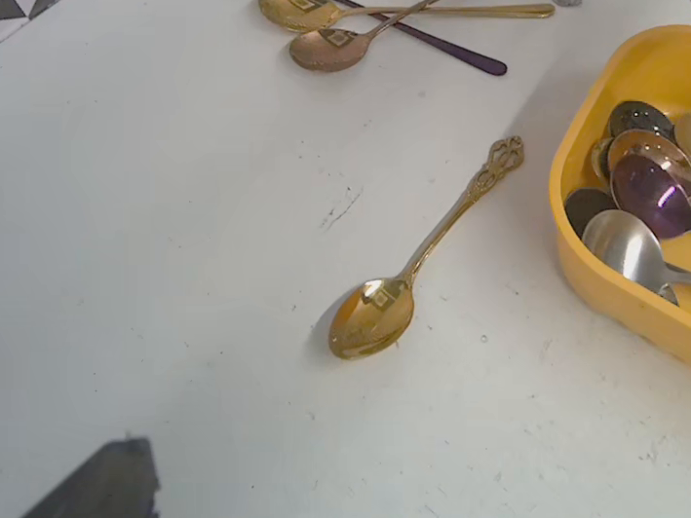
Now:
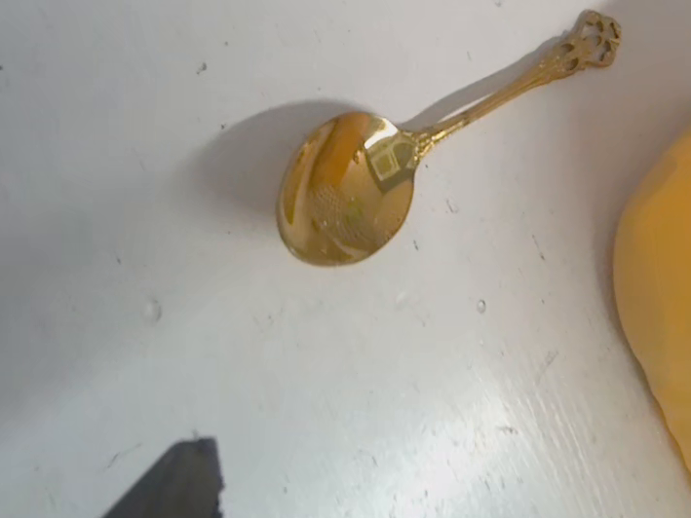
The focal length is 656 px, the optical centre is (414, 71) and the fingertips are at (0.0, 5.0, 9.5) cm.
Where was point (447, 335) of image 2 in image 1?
[468, 362]
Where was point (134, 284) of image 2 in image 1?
[298, 410]
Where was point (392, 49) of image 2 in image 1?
[380, 241]
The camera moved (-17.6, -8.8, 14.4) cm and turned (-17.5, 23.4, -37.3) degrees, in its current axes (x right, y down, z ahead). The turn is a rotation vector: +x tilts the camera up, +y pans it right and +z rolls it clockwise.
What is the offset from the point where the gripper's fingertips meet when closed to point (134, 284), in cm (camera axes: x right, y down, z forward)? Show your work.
Same point in image 1: (298, 410)
Lens distortion: small, but non-square pixels can throw off triangulation
Depth by eye ≈ 15.0 cm
Right of the camera ≈ -6.4 cm
Down from the camera ≈ 4.6 cm
From the fingertips = (right, down, depth) − fingertips = (-6.4, 4.6, 15.0) − (0.0, 5.0, 9.5) = (-6.4, -0.4, 5.5) cm
Would closing now pinch that exact spot? no
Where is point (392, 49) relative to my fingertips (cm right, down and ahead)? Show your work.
Same point in image 1: (380, 241)
Lens distortion: small
Without the rotation = (380, 241) rotated by (17.5, -23.4, 37.3) degrees = (66, -97)
Shift in x = 66 − 392 = -326 px
Pixels from centre = 66 − 414 = -348 px
Depth = (focal length × move right − pixels from centre × move ahead) / shift = (656 × (-17.6) − (-348) × 14.4) / (-326) = (-11545.6 − (-5011.2)) / (-326) = -6534.4 / (-326) = 20.0 cm
Right of the camera = (x − centre x) × depth / focal length = (392 − 414) × 20.0 / 656 = -0.7 cm
Down from the camera = (y − centre y) × depth / focal length = (49 − 71) × 20.0 / 656 = -0.7 cm
From the fingertips = (right, down, depth) − fingertips = (-0.7, -0.7, 20.0) − (0.0, 5.0, 9.5) = (-0.7, -5.7, 10.5) cm
Would closing now pinch that exact spot? no
